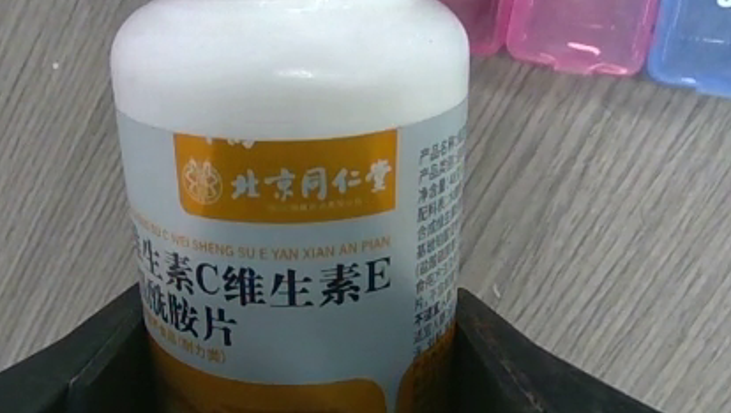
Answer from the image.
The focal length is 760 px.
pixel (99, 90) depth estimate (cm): 19.4
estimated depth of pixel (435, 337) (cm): 10.9
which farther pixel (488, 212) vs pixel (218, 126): pixel (488, 212)
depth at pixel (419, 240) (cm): 10.0
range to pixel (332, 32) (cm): 8.7
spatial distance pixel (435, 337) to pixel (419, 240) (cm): 1.7
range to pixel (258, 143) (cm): 8.7
